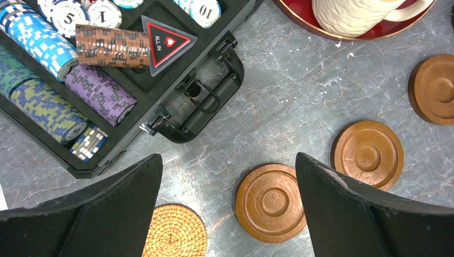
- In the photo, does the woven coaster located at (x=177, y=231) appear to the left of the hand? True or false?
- true
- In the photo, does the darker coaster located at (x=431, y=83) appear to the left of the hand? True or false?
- false
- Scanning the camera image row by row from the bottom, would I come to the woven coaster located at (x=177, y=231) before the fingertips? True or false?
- True.
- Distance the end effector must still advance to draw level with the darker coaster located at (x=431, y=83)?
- Looking down the gripper's axis, the fingertips are behind the darker coaster located at (x=431, y=83) by 19.5 cm.
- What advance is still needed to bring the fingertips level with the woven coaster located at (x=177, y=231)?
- For the fingertips to be even with the woven coaster located at (x=177, y=231), the arm must advance 1.0 cm.
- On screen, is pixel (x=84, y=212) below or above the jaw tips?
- In the shot, pixel (x=84, y=212) is below the jaw tips.
